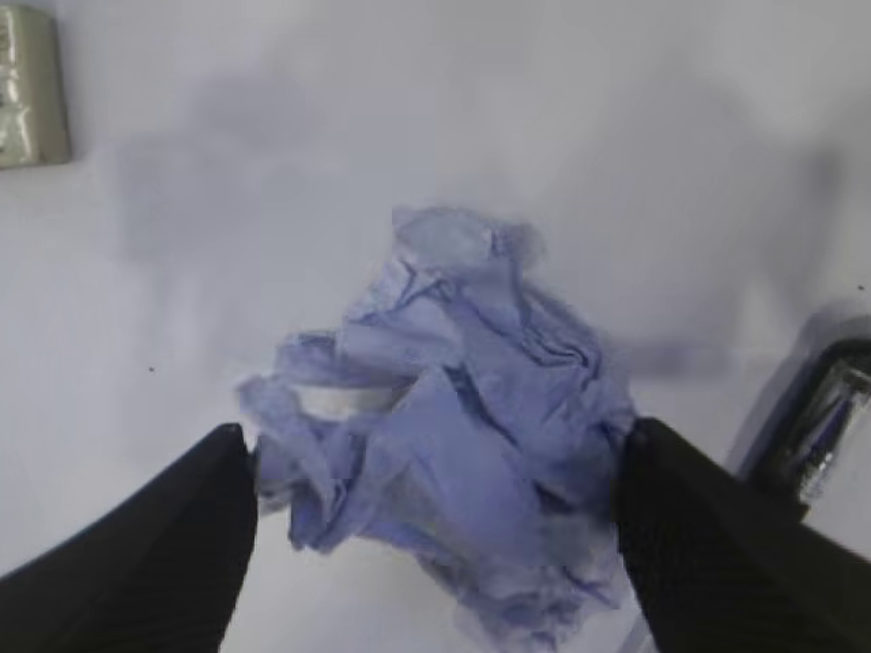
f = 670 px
Tell me how much farther the gripper must advance to line up with the eraser at (27,89). 4.4 centimeters
fingers -> the paper at (463,410): lateral, vertical, depth? 0.5 centimeters to the right, then 0.9 centimeters up, then 0.4 centimeters back
Work out how far the pen at (817,423) is from the camera's viewpoint. 14.2 centimeters
To center the gripper on the pen at (817,423), go left or right? Right
Must the end effector translate rightward to align with the eraser at (27,89)? No
